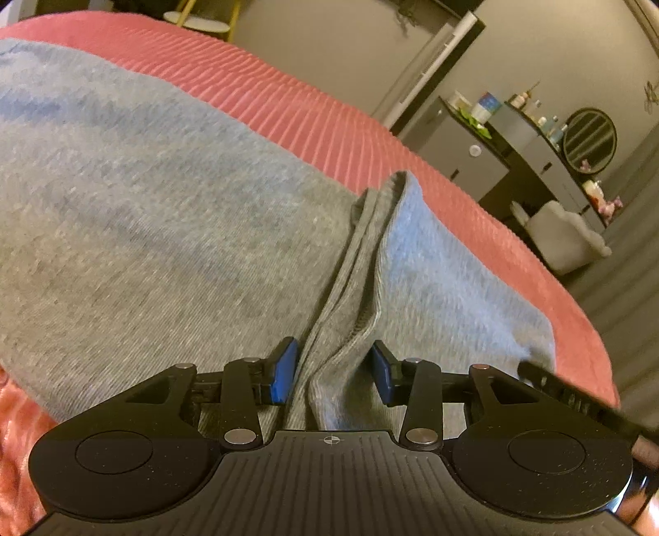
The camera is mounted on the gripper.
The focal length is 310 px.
Work out how far the surface at (459, 80) is from the camera's viewpoint. (Unit: centimeters)
About 123.4 centimeters
does the camera sit more than 10 centimeters from the surface at (181, 484)
Return a boolean.
False
distance camera the surface at (382, 68)
(Unit: centimeters)
About 136.5 centimeters
Not the pixel distance, the real one: how far is the surface at (518, 457) from the surface at (181, 484)? (Unit: centimeters)
About 6.8 centimeters
Find the depth of the surface at (312, 8). (Unit: centimeters)
About 116.7 centimeters
